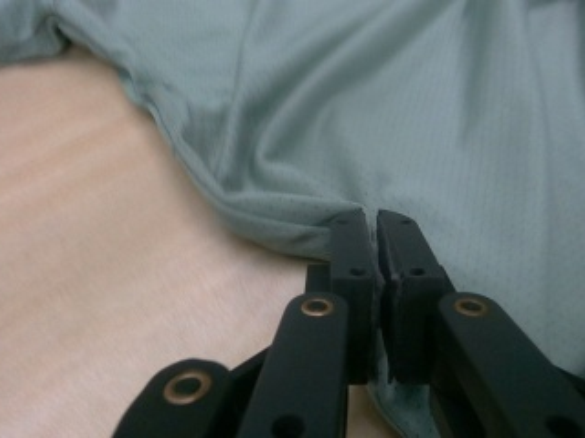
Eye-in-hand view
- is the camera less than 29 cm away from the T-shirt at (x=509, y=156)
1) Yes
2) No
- 1
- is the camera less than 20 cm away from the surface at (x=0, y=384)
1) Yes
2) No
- 1
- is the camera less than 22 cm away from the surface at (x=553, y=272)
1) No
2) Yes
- 2
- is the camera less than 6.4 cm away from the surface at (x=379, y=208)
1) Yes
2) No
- 2
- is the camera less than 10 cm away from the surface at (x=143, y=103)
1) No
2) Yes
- 1
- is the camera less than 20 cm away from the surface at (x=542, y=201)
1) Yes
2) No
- 1
